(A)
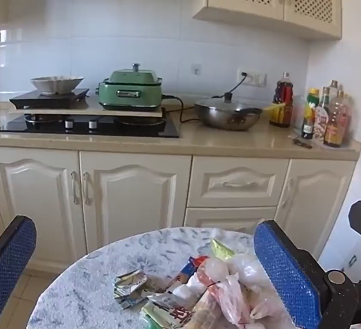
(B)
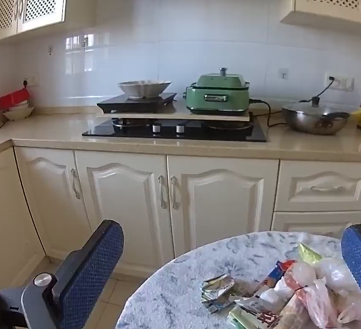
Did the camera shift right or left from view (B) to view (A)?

Right

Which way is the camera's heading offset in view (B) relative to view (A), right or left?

Left

